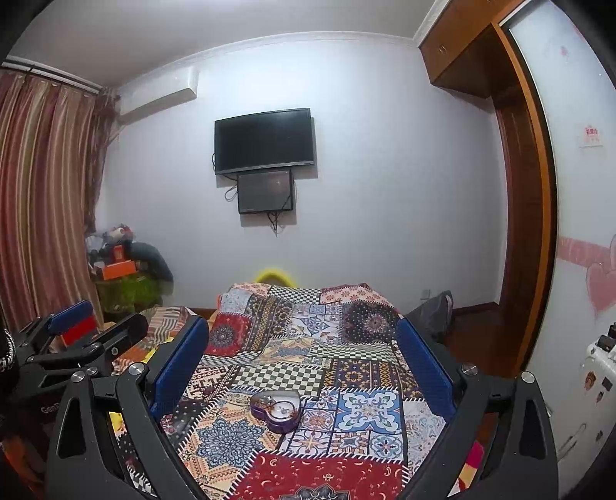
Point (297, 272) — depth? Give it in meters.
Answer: Close to 1.800m.
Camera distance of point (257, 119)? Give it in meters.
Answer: The camera is 1.538m from point (257, 119).
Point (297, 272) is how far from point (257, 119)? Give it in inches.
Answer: Straight line: 47.0in.
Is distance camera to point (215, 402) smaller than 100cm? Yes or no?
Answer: Yes
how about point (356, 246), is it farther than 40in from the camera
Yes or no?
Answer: Yes
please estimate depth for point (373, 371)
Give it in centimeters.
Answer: The depth is 52.4cm.
